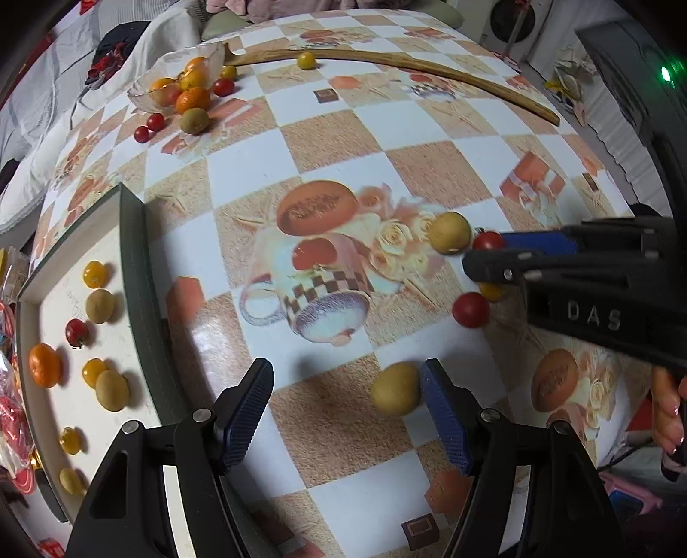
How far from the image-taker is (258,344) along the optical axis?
142mm

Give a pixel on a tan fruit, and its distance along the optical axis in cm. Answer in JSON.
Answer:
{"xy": [395, 389], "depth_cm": 12.3}

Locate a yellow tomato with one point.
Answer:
(306, 60)

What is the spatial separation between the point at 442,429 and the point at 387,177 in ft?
0.522

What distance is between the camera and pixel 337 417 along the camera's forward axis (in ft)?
0.434

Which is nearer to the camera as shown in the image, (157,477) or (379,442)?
(157,477)

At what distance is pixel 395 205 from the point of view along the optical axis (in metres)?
0.166

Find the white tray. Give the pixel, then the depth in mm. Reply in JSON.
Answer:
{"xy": [135, 275], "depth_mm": 128}

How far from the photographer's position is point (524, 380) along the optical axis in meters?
0.137

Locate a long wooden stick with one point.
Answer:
[408, 65]

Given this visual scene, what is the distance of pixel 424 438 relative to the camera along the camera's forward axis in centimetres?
12.9

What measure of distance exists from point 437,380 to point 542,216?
177 mm

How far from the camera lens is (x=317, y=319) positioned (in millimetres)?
146

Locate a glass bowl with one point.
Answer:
[146, 92]

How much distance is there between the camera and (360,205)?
0.166 metres

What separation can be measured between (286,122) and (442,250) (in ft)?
0.547

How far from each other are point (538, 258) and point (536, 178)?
0.161 metres

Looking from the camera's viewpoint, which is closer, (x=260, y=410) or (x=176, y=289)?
(x=260, y=410)

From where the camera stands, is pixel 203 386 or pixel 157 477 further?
pixel 203 386

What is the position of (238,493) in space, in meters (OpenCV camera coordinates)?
(-0.065, 0.121, 0.117)

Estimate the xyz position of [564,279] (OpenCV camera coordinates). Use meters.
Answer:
(0.071, -0.004, 0.065)

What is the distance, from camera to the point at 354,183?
17.0cm
